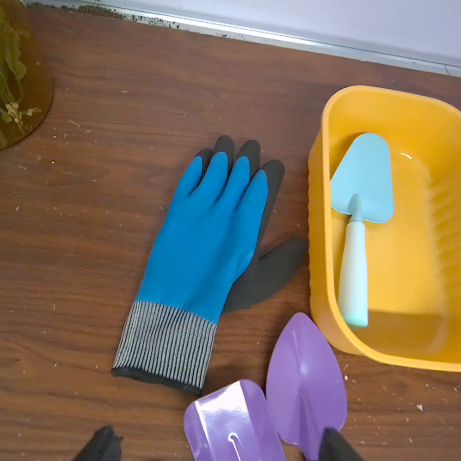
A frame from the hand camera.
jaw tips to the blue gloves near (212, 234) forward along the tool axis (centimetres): 20.9
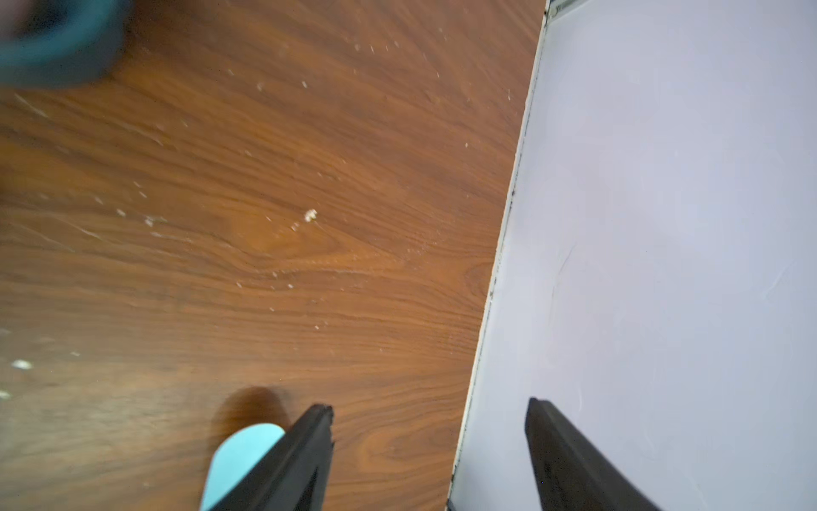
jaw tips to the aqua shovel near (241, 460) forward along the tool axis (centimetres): 5.8
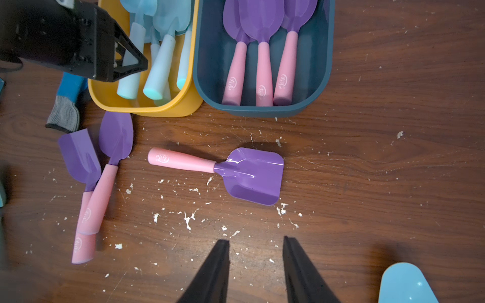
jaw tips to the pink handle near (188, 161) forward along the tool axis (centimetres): 16.5
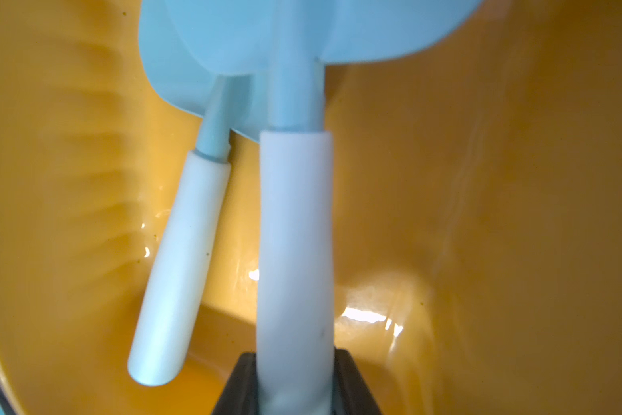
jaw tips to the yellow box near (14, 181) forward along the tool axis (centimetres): 2.2
